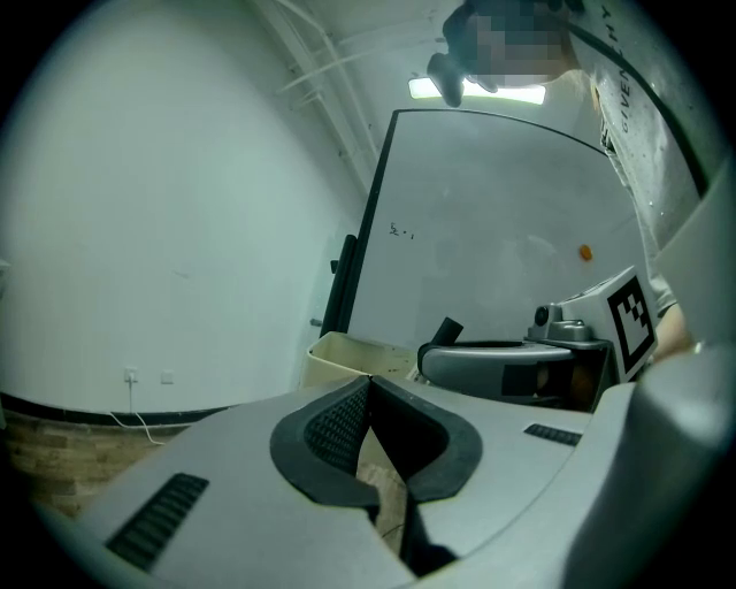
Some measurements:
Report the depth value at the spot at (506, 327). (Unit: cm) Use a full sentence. Along the camera's viewing axis, the spot at (506, 327) is 20.8 cm out.
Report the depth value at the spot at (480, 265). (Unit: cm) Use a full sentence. Along the camera's viewing axis, the spot at (480, 265) is 24.2 cm out.
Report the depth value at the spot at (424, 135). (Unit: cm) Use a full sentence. Along the camera's viewing axis, the spot at (424, 135) is 36.2 cm out.
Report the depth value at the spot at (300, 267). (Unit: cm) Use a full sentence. Along the camera's viewing axis, the spot at (300, 267) is 184.7 cm out.
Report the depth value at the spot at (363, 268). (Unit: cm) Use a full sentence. Along the camera's viewing axis, the spot at (363, 268) is 28.7 cm out.
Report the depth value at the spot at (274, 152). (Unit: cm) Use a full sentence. Along the camera's viewing axis, the spot at (274, 152) is 125.5 cm out.
